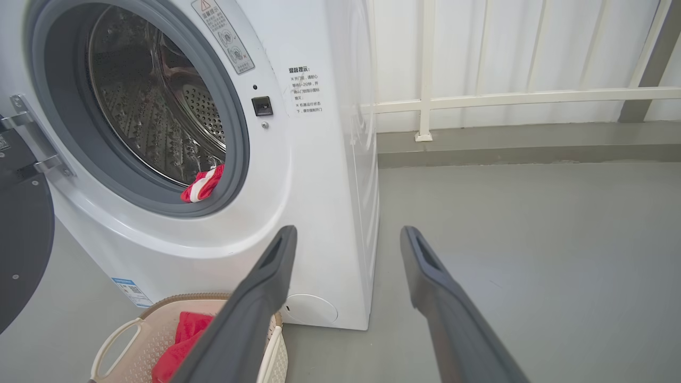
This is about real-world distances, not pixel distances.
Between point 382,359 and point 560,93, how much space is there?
105.6cm

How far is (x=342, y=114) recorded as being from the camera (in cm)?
27.7

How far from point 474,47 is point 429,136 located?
346 mm

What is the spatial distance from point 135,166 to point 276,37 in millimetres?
391

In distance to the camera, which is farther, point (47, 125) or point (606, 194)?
point (606, 194)

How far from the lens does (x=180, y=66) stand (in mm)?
626

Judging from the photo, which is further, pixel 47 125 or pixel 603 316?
pixel 603 316

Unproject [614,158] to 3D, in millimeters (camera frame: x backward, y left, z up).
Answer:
(-890, -984, 110)

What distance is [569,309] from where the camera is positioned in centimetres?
48.7

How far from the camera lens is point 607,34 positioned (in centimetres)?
82.3

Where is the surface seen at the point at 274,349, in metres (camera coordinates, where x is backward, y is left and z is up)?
(-0.369, 0.093, -0.229)

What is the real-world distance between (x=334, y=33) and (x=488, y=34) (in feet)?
2.994

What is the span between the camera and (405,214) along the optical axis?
0.814m

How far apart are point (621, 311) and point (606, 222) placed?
30.1 centimetres

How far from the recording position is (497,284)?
1.840ft

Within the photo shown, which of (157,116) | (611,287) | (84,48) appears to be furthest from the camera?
(157,116)

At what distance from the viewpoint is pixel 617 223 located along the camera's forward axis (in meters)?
0.654

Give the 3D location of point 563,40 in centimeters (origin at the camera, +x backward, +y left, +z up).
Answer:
(-85.2, -76.5, 51.1)

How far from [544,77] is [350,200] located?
1.035m

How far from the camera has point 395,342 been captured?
485 millimetres

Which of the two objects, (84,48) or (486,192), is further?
(486,192)

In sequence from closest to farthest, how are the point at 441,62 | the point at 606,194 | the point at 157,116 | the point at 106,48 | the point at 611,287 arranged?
1. the point at 106,48
2. the point at 611,287
3. the point at 157,116
4. the point at 606,194
5. the point at 441,62

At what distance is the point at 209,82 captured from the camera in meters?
0.288
